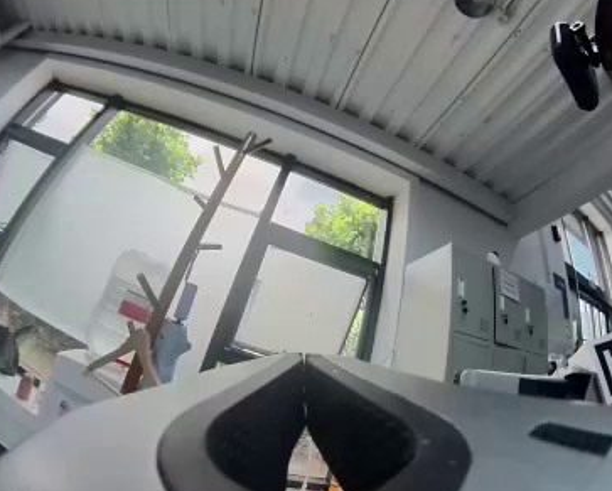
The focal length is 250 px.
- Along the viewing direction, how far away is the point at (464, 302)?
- 113.8 cm
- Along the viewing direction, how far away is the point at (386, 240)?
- 200.1 cm
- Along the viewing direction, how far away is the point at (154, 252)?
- 156.0 cm
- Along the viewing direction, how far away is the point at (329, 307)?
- 179.9 cm
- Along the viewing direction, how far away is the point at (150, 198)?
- 168.0 cm
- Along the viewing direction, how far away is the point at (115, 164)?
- 168.4 cm
